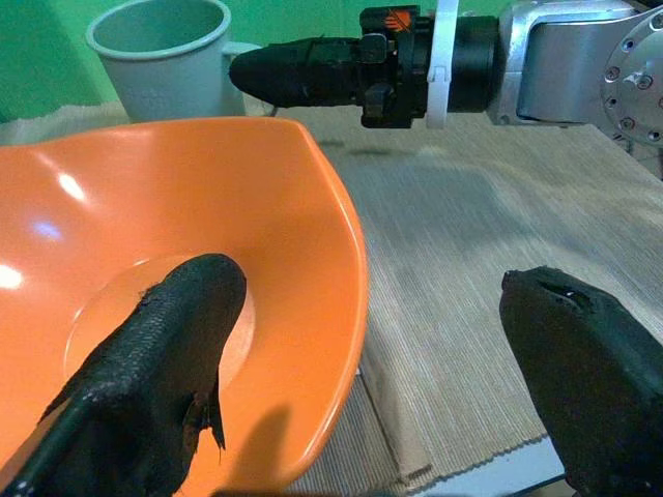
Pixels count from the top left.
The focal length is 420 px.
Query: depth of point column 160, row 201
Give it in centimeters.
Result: 22.2 cm
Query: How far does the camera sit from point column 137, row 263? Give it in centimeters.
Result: 22.3 cm
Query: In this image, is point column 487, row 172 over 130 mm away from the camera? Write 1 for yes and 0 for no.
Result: 1
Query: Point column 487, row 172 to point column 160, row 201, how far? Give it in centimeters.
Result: 20.2 cm
